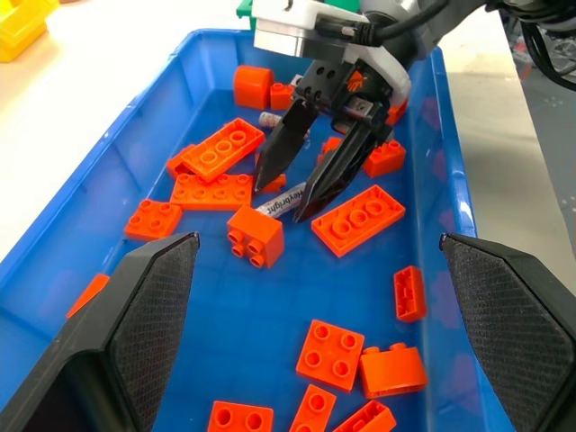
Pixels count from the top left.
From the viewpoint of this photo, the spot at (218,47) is 13.2 inches away.
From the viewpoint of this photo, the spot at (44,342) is 7.5 inches away.
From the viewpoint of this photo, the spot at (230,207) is 10.1 inches away.
